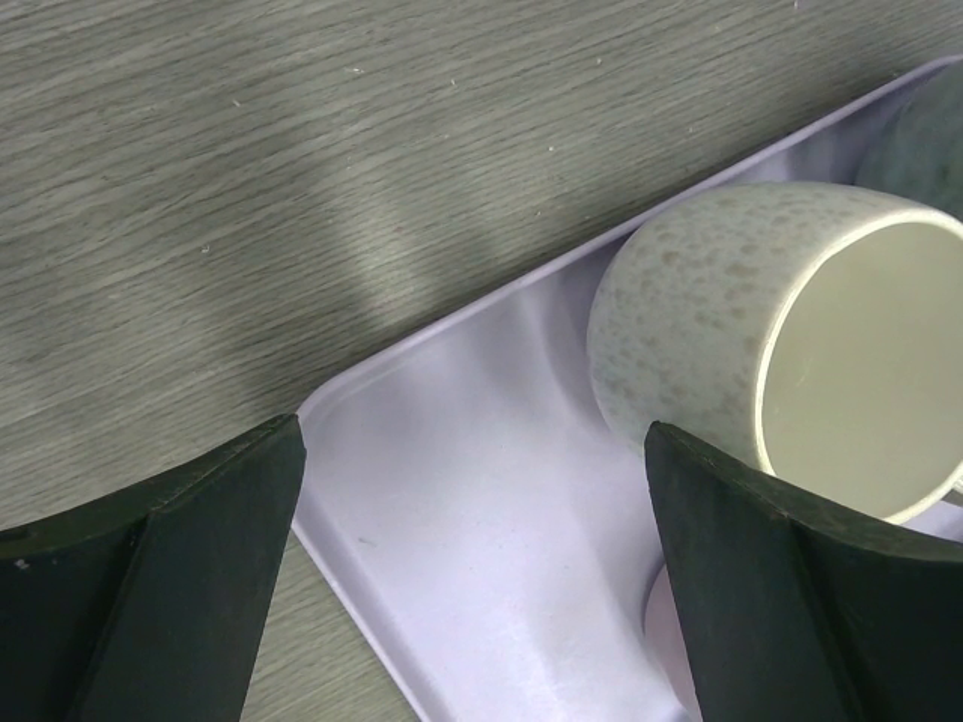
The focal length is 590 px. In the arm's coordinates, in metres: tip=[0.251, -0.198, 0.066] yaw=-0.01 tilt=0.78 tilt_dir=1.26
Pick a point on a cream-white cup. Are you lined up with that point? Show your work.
Cream-white cup: pixel (753, 346)
Where the gripper would land if lowered vertically: (433, 394)
Offset right in the picture ≈ 0.051 m
Offset up in the picture ≈ 0.025 m
Picture right, in the arm's axes = (cos(yaw), sin(yaw)) = (cos(-0.01), sin(-0.01)) = (1.000, -0.010)
Picture up, in the arm's axes = (-sin(yaw), cos(yaw)) = (0.010, 1.000)
Move = offset right × picture right + offset up × picture up = 0.051 × (1.000, -0.010) + 0.025 × (0.010, 1.000) = (0.051, 0.024) m
New position = tip + move = (0.251, -0.198) + (0.051, 0.024) = (0.302, -0.174) m
Distance to move = √(0.051² + 0.024²) = 0.056 m
Lined up (within 0.02 m)? 0.056 ≥ 0.02, so no
